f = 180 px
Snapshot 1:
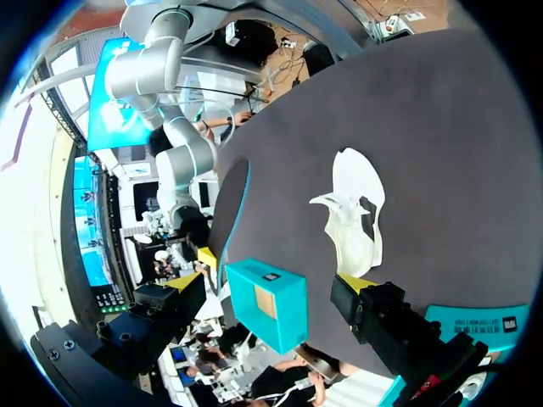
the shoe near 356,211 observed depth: 318 mm
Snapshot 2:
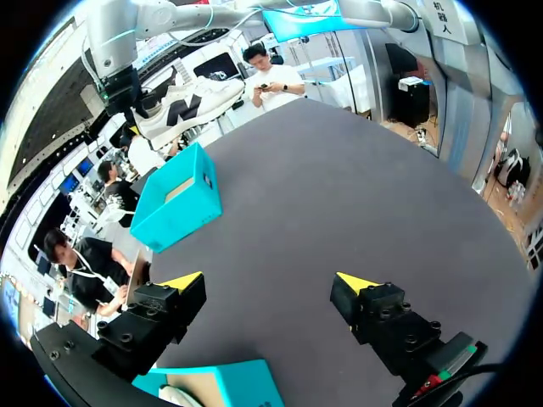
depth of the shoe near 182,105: 325 mm
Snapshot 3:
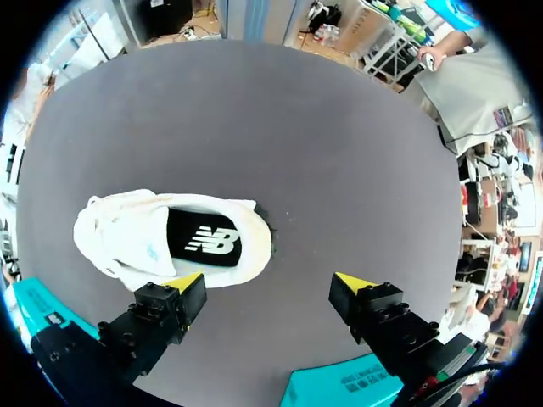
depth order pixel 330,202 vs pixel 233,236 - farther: pixel 330,202
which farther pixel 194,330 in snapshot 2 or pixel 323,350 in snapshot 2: pixel 194,330 in snapshot 2
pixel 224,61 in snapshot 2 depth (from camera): 4869 mm
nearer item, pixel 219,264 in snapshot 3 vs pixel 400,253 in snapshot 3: pixel 219,264 in snapshot 3
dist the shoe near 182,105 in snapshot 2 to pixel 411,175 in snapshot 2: 586 mm
